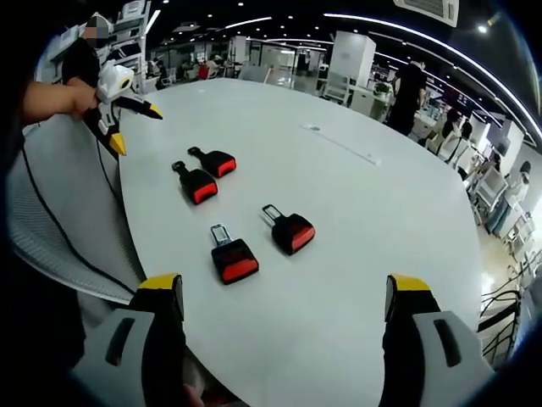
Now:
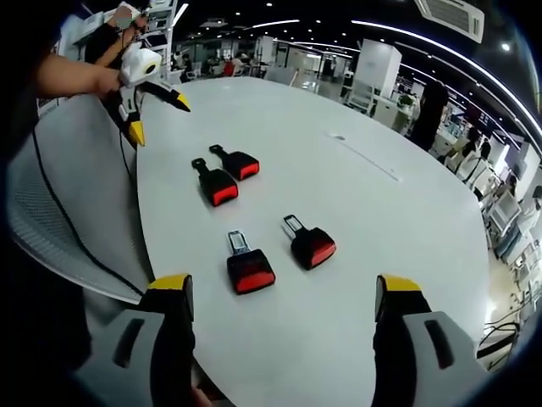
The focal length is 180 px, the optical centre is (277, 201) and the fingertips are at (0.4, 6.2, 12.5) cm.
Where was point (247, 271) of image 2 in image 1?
[231, 260]
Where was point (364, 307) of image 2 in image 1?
[350, 288]
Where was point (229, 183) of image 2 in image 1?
[209, 181]
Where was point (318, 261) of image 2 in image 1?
[298, 245]
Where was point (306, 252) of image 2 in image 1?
[286, 237]
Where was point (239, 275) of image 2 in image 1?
[224, 265]
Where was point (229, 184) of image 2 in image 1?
[209, 182]
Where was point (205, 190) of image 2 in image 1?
[186, 190]
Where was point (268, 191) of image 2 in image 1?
[246, 185]
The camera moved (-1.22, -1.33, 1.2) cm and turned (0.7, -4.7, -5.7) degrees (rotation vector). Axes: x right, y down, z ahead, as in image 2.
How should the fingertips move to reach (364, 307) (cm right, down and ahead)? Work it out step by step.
Same point in image 1: (350, 288)
Lens distortion: too large to triangulate
Depth by eye ≈ 20.4 cm
Right of the camera ≈ 12.5 cm
Down from the camera ≈ 15.2 cm
From the fingertips = (right, down, depth) - fingertips = (12.5, 15.2, 20.4) - (0.4, 6.2, 12.5) = (12.1, 9.0, 7.9) cm
Between the fingers? no
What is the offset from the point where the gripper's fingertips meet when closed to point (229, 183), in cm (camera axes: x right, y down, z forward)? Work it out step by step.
Same point in image 1: (209, 181)
Lens distortion: small
Without the rotation = (209, 181) rotated by (-0.7, 4.7, 5.7) degrees = (228, 178)
Shift in y = 178 - 183 = -5 px, too small to triangulate
Depth by eye ≈ 30.6 cm
Right of the camera ≈ -8.3 cm
Down from the camera ≈ -3.2 cm
From the fingertips = (right, down, depth) - fingertips = (-8.3, -3.2, 30.6) - (0.4, 6.2, 12.5) = (-8.7, -9.4, 18.1) cm
Between the fingers? no
